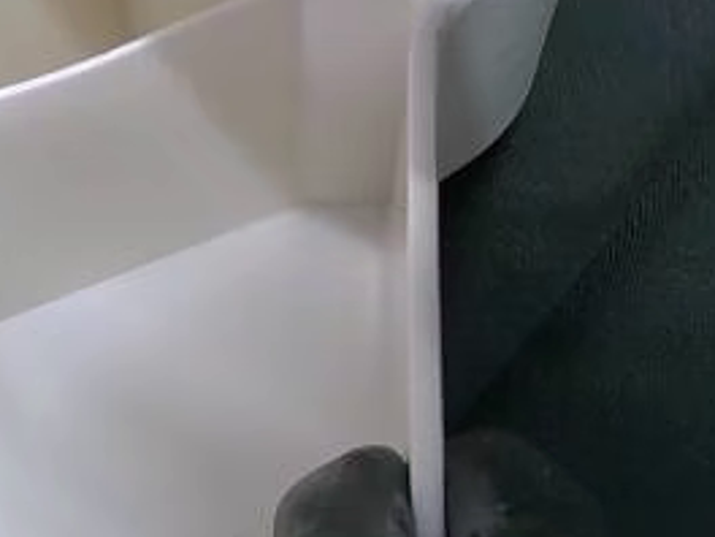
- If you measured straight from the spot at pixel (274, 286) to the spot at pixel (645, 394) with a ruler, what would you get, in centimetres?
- 5.5 centimetres
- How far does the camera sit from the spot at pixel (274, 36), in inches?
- It's 5.4 inches away.
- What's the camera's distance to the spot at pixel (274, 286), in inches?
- It's roughly 6.4 inches from the lens.
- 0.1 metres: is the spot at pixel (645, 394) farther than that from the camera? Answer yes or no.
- yes
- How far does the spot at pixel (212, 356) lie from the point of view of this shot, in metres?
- I'd estimate 0.155 metres.
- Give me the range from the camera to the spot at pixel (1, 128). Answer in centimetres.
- Its depth is about 13.9 centimetres.
